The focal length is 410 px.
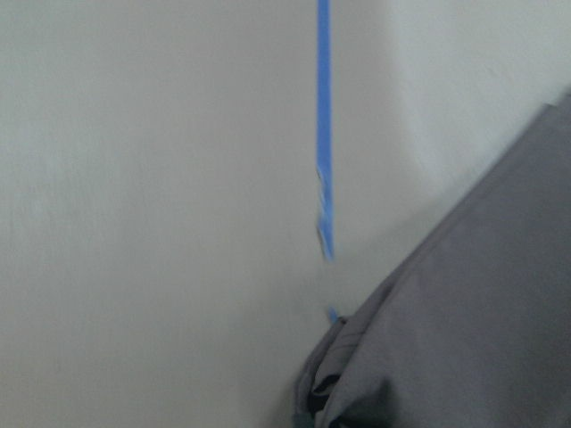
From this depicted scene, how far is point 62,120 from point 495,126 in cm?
30.6

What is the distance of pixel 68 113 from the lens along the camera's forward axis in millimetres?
306

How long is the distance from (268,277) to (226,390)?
0.210 ft

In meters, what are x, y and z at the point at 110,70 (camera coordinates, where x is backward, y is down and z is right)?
(-0.323, -0.113, -0.137)

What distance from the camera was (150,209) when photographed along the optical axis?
0.267m

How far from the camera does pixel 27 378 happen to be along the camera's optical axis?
0.225 metres

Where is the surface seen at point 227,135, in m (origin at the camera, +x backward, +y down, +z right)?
(-0.289, -0.057, -0.040)

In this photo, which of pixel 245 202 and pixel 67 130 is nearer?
pixel 245 202

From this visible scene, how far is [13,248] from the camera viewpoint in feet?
0.853

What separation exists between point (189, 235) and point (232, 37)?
17.3 cm

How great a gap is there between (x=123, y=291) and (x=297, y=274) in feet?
0.336

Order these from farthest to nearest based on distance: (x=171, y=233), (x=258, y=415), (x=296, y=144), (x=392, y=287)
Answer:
(x=296, y=144), (x=171, y=233), (x=392, y=287), (x=258, y=415)

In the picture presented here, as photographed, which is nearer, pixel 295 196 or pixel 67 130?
pixel 295 196

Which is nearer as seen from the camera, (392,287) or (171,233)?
(392,287)

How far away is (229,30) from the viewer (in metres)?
0.335

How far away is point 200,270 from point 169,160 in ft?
0.276

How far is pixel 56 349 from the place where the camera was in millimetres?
231

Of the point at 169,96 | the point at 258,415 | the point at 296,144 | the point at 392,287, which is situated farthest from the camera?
the point at 169,96

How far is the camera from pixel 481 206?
0.841ft

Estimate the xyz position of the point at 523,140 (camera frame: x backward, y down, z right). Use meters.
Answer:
(-0.275, -0.051, 0.157)

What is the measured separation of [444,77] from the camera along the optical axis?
0.302 m

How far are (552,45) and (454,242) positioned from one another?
187mm

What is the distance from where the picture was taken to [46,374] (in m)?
0.225
